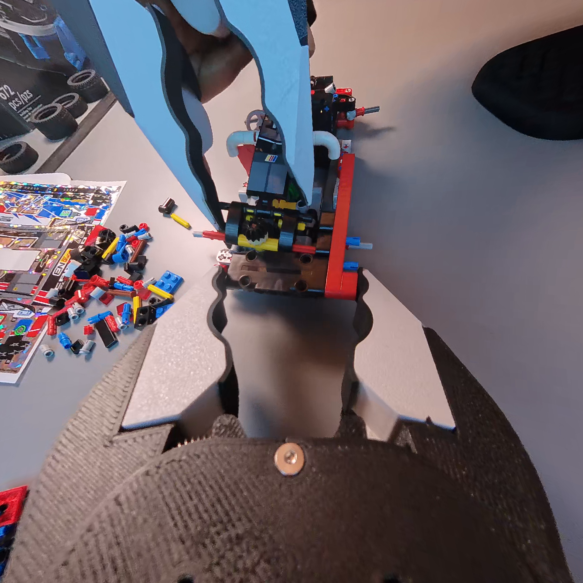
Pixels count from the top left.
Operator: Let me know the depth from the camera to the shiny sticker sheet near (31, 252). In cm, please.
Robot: The depth is 22.6 cm.
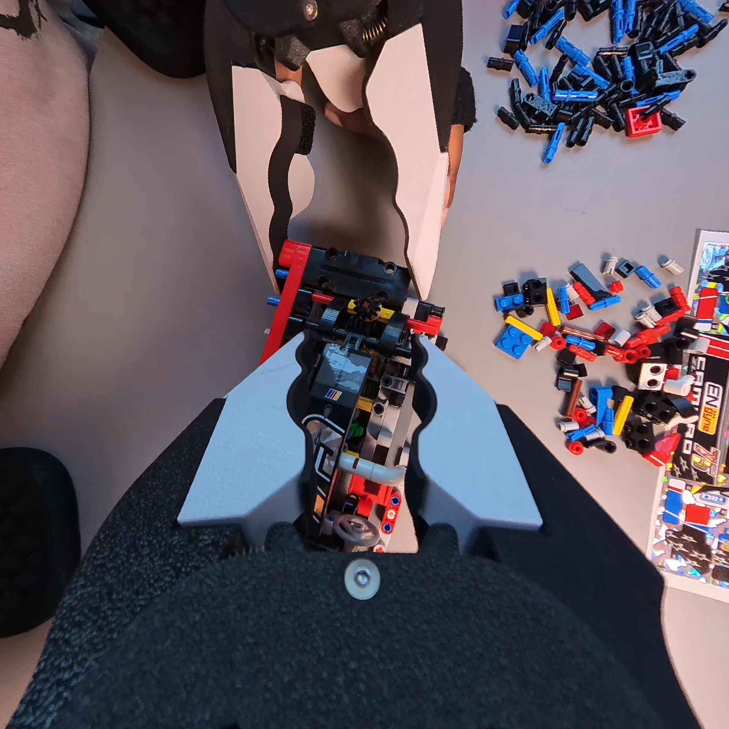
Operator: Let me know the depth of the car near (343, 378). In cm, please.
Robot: The depth is 13.8 cm.
